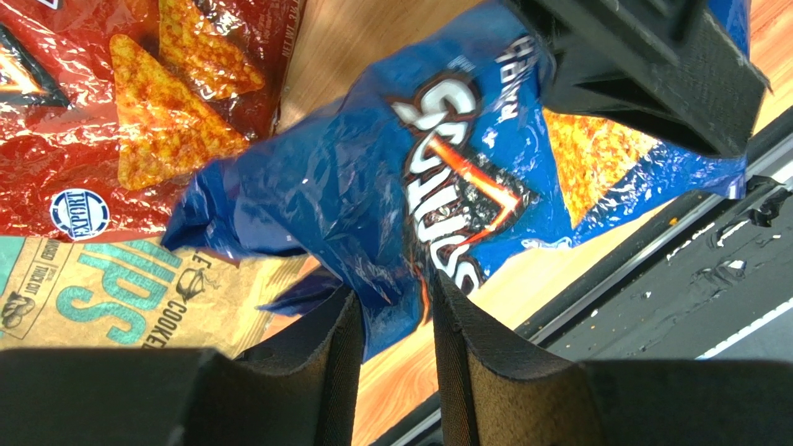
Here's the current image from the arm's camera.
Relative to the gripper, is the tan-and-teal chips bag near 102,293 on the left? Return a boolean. True
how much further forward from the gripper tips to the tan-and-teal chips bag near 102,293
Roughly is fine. 0.05 meters
